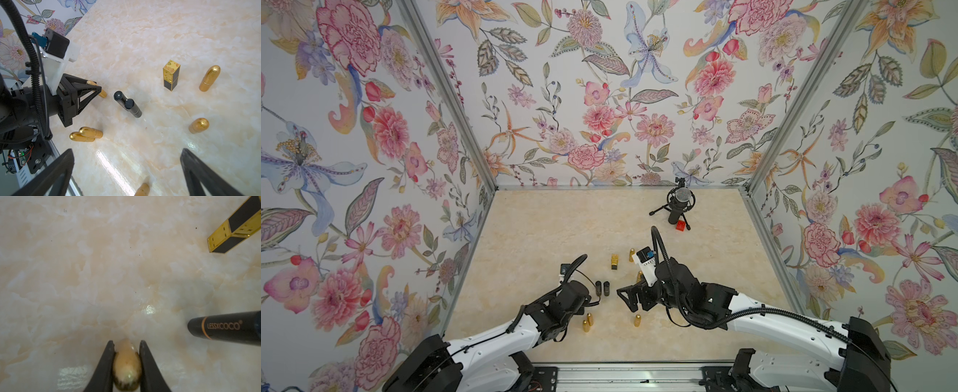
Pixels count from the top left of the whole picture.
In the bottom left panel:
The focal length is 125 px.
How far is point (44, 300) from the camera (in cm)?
14.7
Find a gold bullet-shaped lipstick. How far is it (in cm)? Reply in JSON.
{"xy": [127, 364], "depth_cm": 7.0}
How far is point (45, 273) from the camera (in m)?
0.16
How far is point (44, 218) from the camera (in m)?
0.18
